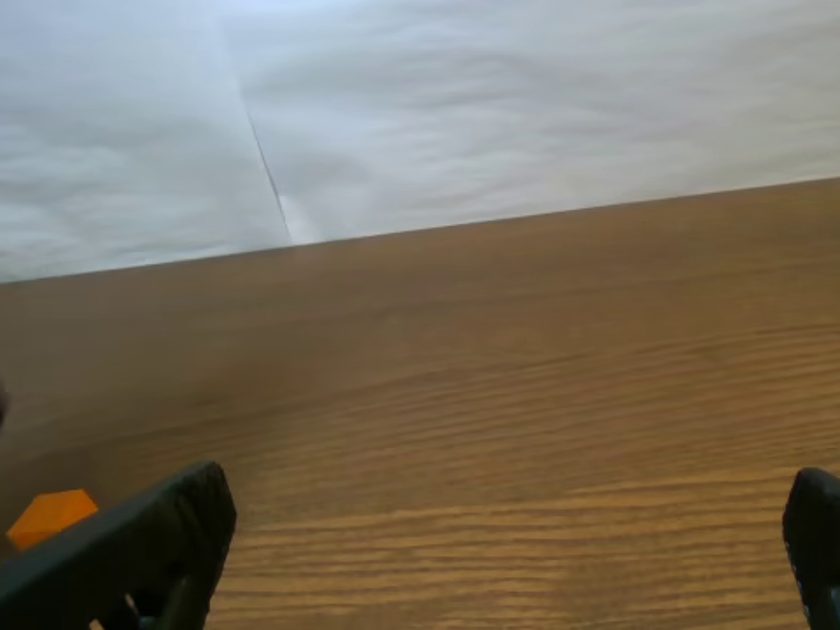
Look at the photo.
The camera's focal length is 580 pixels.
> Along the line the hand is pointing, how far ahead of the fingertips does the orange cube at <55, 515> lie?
6in
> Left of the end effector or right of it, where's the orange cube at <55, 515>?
Left
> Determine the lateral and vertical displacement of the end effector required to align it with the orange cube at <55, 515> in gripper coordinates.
10in left, 6in down
